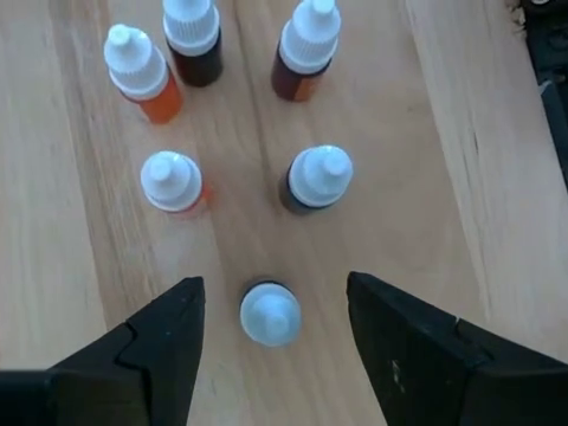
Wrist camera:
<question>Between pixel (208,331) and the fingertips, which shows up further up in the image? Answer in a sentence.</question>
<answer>The fingertips are further up in the image.</answer>
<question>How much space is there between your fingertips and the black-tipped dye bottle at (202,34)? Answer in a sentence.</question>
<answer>Measured from the fingertips, the black-tipped dye bottle at (202,34) is 7.7 cm away.</answer>
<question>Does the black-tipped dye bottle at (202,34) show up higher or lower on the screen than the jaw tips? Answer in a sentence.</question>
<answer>In the photo, the black-tipped dye bottle at (202,34) appears higher than the jaw tips.</answer>
